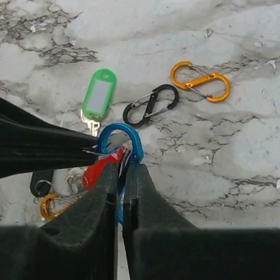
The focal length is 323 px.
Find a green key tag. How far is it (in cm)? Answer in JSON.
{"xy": [99, 92], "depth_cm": 28.8}
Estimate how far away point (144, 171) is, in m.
0.128
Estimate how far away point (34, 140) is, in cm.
13.6
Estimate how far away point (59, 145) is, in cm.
14.5
